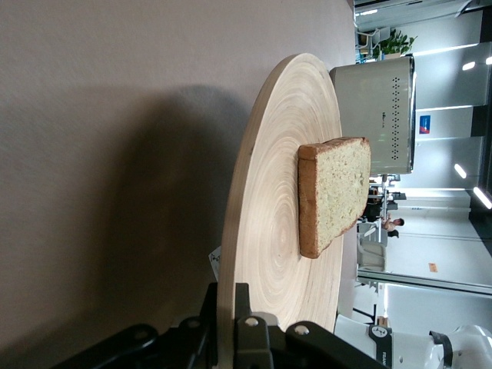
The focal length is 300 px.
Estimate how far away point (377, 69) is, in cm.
59.5
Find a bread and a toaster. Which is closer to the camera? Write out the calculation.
Bread: at (334, 192), depth ≈ 29.2 cm
Toaster: at (380, 115), depth ≈ 61.4 cm
Comparison: 29.2 < 61.4
Answer: bread
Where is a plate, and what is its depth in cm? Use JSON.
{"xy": [277, 177], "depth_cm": 23.4}
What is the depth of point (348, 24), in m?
1.058
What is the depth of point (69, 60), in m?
0.136
